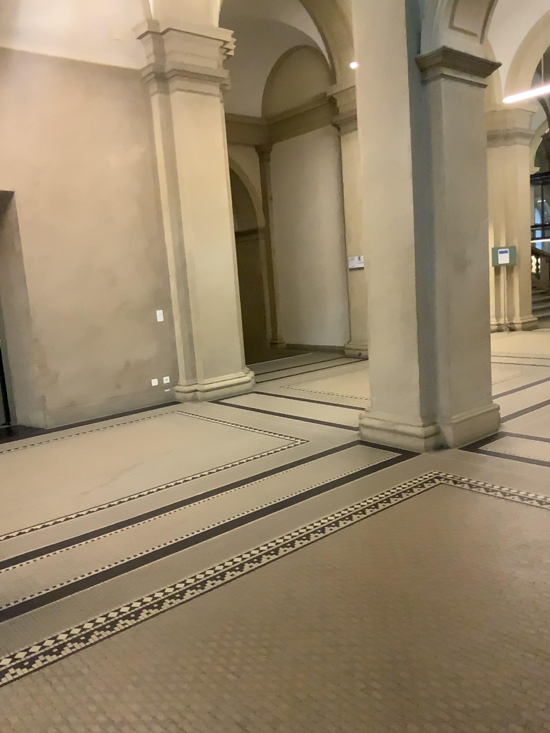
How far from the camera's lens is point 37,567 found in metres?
3.46

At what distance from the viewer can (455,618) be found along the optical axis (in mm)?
2668

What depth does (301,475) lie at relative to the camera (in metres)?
4.76

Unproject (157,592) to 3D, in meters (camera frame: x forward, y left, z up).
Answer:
(3.10, 0.59, -1.19)

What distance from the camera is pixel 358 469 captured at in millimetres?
4750

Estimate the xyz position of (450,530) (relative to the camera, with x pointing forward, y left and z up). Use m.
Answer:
(3.56, -1.03, -1.00)

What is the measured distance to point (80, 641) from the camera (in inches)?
107

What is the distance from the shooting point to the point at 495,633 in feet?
8.37

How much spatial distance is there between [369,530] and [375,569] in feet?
1.66

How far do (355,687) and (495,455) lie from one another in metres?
2.87

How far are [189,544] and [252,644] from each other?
1.15 meters

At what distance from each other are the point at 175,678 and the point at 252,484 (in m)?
2.29

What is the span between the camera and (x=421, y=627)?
262cm

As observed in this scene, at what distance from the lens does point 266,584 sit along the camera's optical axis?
310 centimetres

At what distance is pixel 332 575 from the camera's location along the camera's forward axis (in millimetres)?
3137

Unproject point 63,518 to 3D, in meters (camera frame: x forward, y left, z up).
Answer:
(4.19, 1.45, -1.10)
